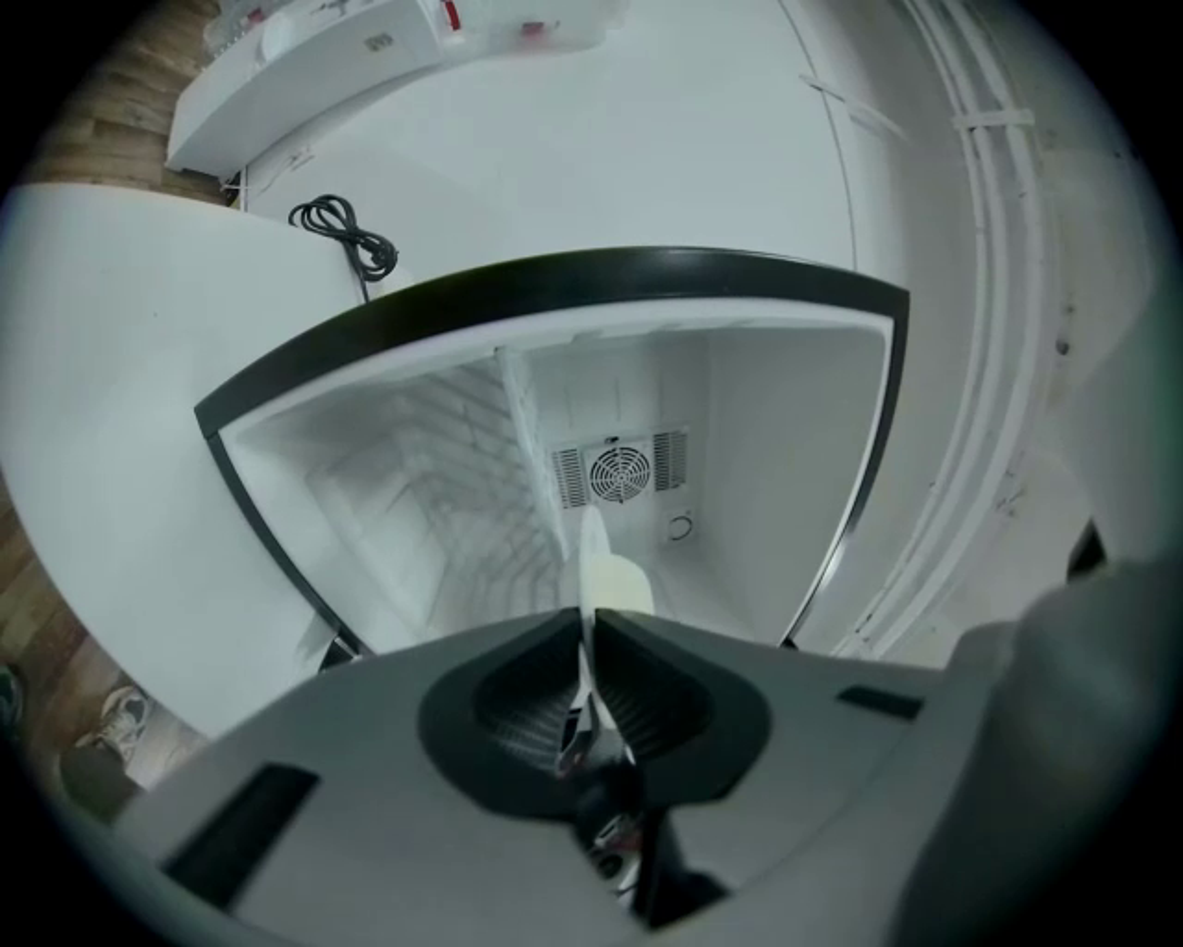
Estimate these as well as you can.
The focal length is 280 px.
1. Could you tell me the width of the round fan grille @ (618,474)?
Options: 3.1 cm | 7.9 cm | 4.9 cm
7.9 cm
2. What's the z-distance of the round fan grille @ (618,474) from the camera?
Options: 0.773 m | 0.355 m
0.355 m
